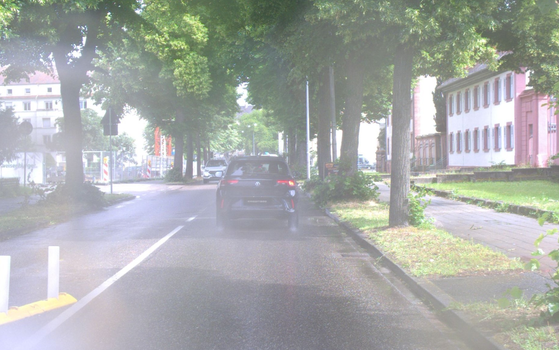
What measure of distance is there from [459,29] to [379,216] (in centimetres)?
544

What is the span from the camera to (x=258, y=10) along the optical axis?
38581 millimetres

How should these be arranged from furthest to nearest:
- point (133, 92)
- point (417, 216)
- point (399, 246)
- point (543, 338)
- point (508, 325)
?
point (133, 92), point (417, 216), point (399, 246), point (508, 325), point (543, 338)

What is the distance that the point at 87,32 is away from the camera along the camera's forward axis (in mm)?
32719

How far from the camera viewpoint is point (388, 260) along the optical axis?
15.1m

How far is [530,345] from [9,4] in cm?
1240

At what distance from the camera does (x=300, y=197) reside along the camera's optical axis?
21.0 m

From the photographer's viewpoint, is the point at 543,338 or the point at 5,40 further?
the point at 5,40

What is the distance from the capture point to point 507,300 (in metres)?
10.0

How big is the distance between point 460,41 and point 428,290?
26.0 feet

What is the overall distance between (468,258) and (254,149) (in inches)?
327

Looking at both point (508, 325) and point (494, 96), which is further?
point (494, 96)

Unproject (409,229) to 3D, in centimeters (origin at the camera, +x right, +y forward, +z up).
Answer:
(231, 1847, -97)

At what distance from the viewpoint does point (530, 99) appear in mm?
60756

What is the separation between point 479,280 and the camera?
1179cm

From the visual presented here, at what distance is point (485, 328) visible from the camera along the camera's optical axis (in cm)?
857

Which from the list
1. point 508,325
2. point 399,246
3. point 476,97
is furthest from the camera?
point 476,97

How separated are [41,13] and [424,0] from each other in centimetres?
709

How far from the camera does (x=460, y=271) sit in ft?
40.0

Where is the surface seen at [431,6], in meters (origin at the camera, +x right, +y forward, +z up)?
(2.76, 18.81, 3.03)

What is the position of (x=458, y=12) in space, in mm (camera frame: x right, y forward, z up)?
(3165, 18356, 2852)

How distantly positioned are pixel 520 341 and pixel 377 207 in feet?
61.4

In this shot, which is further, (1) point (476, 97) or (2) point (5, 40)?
(1) point (476, 97)
